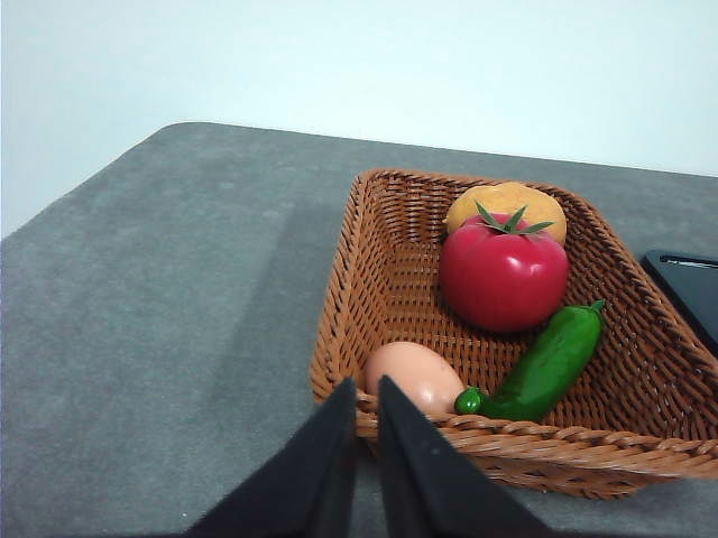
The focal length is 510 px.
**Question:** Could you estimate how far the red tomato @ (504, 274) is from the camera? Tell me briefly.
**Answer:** Around 310 millimeters.

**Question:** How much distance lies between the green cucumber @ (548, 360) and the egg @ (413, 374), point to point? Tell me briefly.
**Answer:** 85 millimeters or so.

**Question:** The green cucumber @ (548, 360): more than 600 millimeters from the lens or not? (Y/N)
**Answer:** N

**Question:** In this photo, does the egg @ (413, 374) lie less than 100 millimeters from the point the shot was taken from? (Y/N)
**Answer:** N

